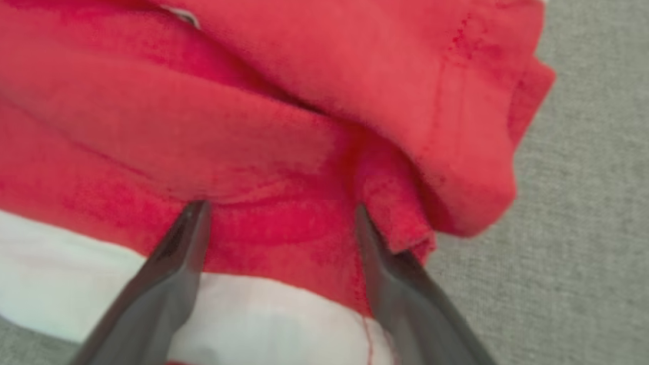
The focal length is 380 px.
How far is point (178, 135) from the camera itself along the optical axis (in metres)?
0.084

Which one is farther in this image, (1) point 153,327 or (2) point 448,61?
(2) point 448,61

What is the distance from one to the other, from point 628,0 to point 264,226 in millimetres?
155

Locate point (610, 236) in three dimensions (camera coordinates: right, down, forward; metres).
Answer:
(0.075, 0.014, 0.108)

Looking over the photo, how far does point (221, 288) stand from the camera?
3.53 inches

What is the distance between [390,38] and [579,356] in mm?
87

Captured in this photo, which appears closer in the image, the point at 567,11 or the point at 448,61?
the point at 448,61

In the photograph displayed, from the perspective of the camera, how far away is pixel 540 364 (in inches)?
3.69

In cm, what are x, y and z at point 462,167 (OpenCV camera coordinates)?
(2.7, -0.3, 8.0)

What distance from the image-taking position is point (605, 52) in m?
0.135

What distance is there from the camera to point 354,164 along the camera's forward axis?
94mm

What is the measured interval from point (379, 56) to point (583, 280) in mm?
77

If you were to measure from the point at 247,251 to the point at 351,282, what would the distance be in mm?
27

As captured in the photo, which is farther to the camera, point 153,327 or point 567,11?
point 567,11

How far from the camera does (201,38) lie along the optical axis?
0.290ft

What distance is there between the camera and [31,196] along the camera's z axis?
0.086 meters

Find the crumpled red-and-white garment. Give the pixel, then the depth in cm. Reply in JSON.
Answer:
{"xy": [144, 82], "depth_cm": 8.0}

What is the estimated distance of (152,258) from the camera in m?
0.076
